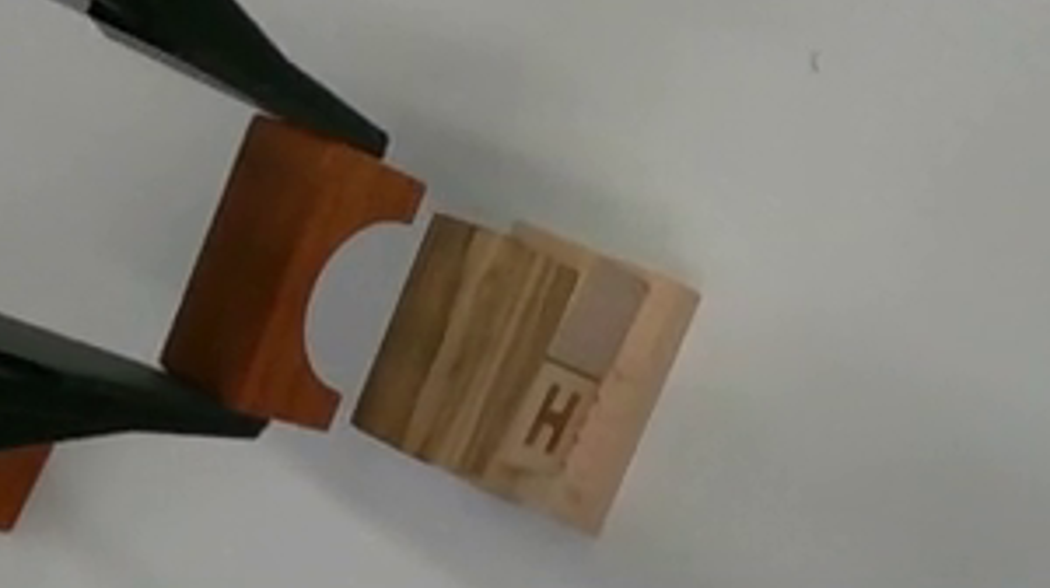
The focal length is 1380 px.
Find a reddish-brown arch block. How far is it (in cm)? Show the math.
Pixel: (299, 194)
Edges: (237, 409), (343, 145)
Apparent size = sqrt((343 - 237)^2 + (409 - 145)^2) = 284 px
Actual size ≈ 5.8 cm
Depth = focal length * actual size / apparent size = 1380 * 5.8 / 284 = 28.2 cm
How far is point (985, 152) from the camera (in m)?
0.34
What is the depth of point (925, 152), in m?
0.35
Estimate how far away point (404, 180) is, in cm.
29.7
